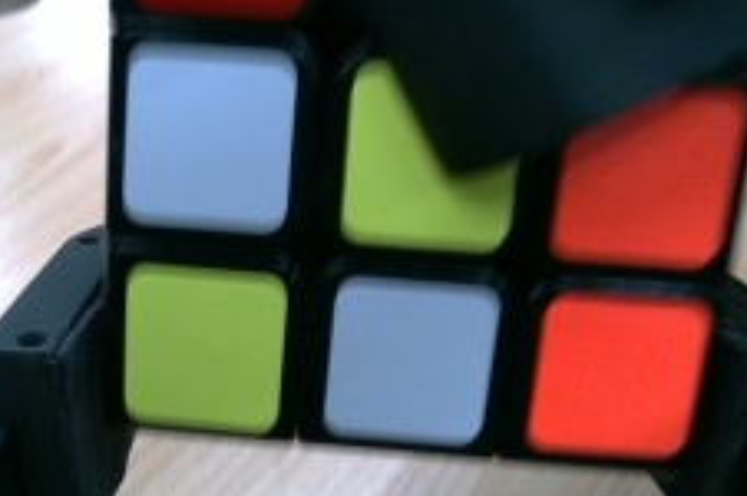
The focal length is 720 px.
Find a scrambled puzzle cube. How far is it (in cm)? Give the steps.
Pixel: (365, 299)
Opposite edges: (111, 131), (740, 183)
Apparent size = sqrt((740 - 111)^2 + (183 - 131)^2) = 631 px
Real size: about 6.0 cm
Distance = focal length * real size / apparent size = 720 * 6.0 / 631 = 6.8 cm
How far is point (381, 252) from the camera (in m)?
0.07
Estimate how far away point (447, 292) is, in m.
0.07
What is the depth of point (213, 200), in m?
0.07
